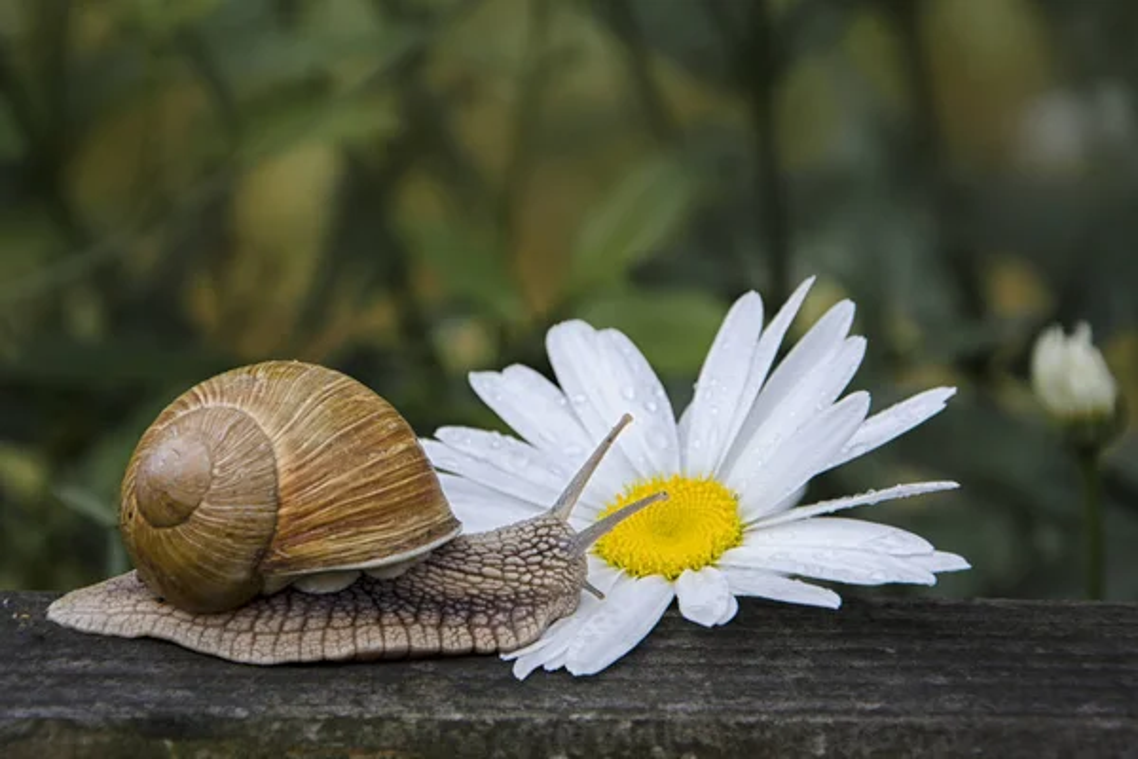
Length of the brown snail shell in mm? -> 39
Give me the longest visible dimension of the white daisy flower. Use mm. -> 66
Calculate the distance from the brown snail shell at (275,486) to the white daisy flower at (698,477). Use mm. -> 56
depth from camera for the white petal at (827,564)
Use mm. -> 296
